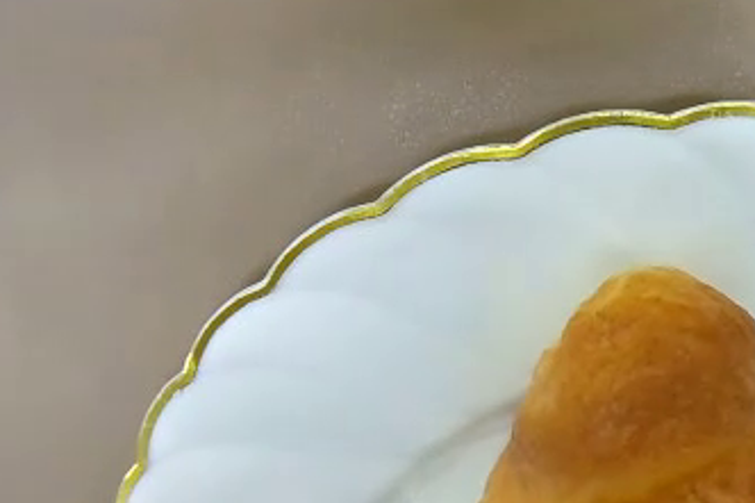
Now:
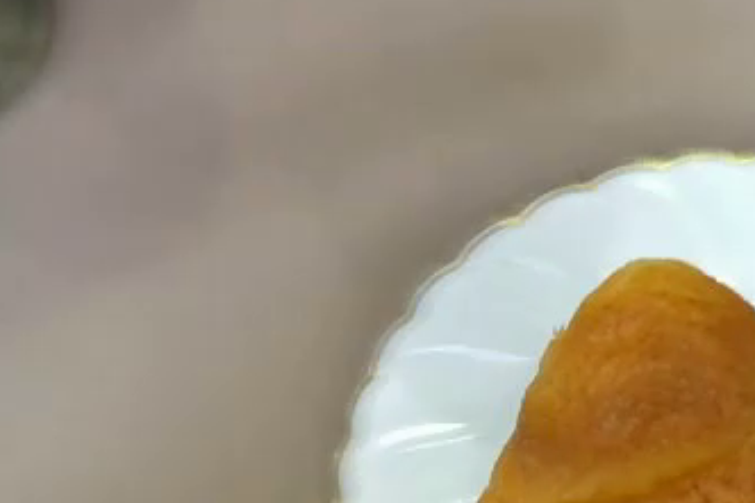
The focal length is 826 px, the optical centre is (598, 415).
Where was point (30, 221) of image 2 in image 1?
out of view
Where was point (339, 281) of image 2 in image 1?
[87, 293]
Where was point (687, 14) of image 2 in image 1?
out of view
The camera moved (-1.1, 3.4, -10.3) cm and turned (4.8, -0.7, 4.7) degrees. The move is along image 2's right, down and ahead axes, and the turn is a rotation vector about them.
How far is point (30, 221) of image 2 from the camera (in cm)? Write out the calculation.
Same point in image 1: out of view, so can't triangulate
Estimated depth ≈ 20.5 cm
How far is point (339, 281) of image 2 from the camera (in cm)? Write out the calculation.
Same point in image 1: (87, 293)
Lens distortion: too large to triangulate
Estimated depth ≈ 22.2 cm
